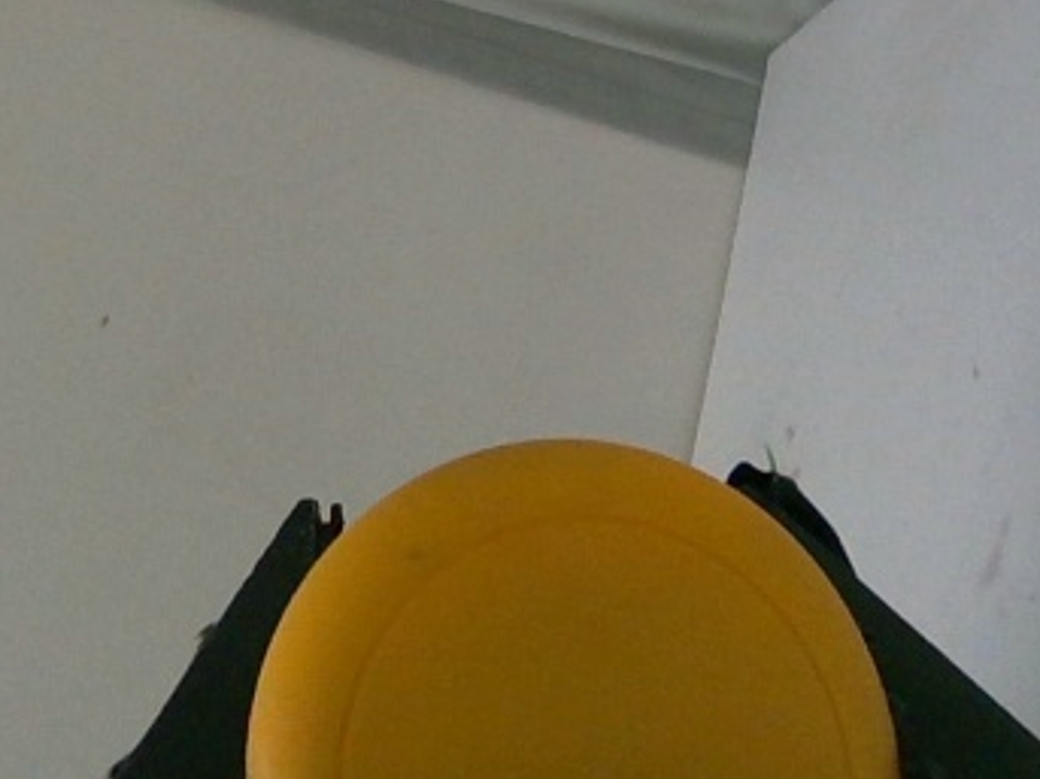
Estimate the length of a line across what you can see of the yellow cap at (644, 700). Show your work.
Actual size ≈ 3.6 cm
Edges: (256, 700), (883, 700)
Size in pixels = 883 - 256 = 627 px
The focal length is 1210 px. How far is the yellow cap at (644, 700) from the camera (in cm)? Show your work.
Distance = focal length × actual size / size in pixels = 1210 × 3.6 / 627 = 6.9 cm
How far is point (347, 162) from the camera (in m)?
0.83
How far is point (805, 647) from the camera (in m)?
0.07
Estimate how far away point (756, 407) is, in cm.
75.8
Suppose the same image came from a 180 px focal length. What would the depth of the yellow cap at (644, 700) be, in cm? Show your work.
Distance = focal length × actual size / size in pixels = 180 × 3.6 / 627 = 1.0 cm
